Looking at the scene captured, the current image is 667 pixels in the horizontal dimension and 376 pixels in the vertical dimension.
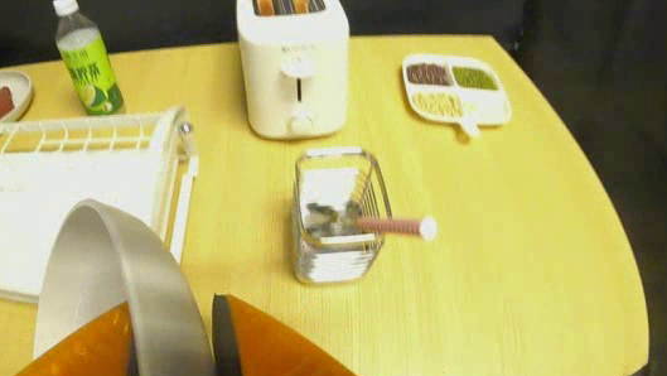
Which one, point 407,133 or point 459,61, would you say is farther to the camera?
point 459,61

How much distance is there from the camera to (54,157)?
0.428 m

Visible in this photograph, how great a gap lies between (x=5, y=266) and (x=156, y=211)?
7.67 inches

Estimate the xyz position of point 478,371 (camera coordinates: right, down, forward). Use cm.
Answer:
(14.1, 18.0, 31.1)

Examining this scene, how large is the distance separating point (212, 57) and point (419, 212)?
1.407 ft

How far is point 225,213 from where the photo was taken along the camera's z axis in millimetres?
412

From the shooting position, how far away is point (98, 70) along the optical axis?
43.2 centimetres

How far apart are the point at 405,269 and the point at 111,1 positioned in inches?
27.18

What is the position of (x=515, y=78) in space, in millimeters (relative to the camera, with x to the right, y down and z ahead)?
(308, -180, 604)

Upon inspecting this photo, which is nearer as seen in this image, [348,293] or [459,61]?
[348,293]

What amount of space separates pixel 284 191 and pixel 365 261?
5.54 inches

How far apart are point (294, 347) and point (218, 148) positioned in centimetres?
39.9

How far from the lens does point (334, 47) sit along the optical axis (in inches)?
15.76

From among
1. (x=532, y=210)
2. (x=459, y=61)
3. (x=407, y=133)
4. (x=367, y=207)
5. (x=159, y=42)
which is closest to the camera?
(x=367, y=207)

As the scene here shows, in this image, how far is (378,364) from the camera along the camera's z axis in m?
0.316

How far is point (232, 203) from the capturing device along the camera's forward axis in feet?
1.380

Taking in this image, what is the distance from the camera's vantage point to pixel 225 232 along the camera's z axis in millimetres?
396

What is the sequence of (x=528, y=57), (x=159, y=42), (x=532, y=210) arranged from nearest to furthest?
(x=532, y=210) → (x=159, y=42) → (x=528, y=57)

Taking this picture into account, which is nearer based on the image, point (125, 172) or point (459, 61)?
point (125, 172)

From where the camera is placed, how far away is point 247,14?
0.413 meters

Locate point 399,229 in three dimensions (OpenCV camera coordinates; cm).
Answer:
(4.8, 3.4, 29.4)

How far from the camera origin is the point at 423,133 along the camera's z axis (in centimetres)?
50.6

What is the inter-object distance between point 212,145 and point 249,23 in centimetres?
17.3
